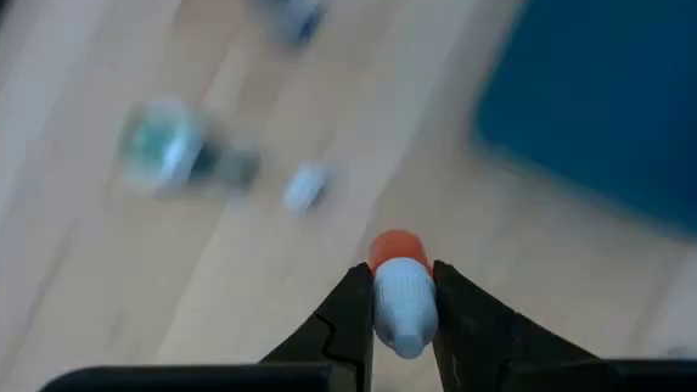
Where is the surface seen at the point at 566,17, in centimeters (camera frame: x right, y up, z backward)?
(15.0, 12.3, -26.8)

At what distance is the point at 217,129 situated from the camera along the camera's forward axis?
0.279 metres

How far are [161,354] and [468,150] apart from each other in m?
0.256

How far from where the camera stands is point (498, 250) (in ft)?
0.863

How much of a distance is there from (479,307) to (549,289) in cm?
21.7

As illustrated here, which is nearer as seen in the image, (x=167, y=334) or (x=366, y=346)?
(x=366, y=346)

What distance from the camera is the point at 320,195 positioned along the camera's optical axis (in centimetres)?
27.3

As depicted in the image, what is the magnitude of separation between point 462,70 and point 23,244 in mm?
331

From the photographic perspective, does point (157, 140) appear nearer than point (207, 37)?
Yes

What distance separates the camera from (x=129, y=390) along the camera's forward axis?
0.116ft

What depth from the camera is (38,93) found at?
0.287 m

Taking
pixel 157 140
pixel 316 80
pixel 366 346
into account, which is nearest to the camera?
pixel 366 346

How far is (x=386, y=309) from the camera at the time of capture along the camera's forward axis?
0.086 m

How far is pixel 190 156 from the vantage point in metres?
0.239

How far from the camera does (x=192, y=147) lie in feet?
0.777

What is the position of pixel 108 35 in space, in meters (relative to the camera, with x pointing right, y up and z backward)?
(-0.171, 0.114, -0.286)

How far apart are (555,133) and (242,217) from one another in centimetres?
22.2

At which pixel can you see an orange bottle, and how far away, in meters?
[402,300], 0.086 meters
